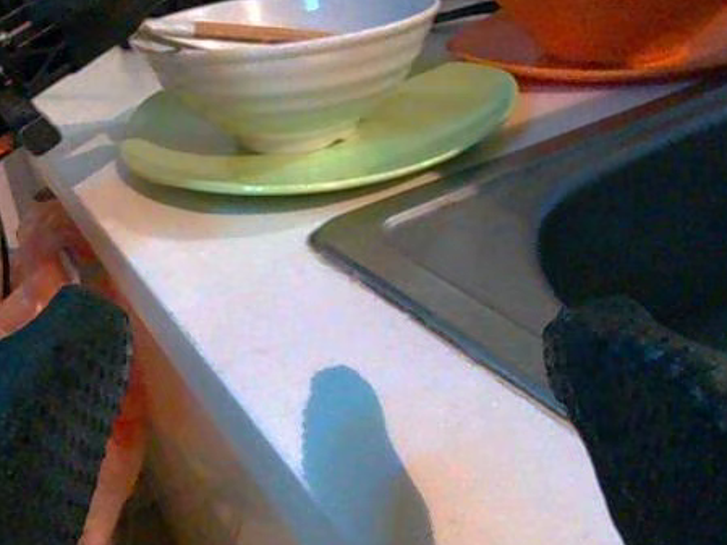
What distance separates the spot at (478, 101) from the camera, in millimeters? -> 356 millimeters
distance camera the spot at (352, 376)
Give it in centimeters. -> 19.3 centimeters
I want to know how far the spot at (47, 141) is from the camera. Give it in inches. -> 8.6 inches
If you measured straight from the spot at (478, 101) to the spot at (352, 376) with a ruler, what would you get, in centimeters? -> 21.5 centimeters
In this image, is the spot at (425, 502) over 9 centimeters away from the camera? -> Yep
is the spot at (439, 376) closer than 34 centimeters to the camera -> Yep
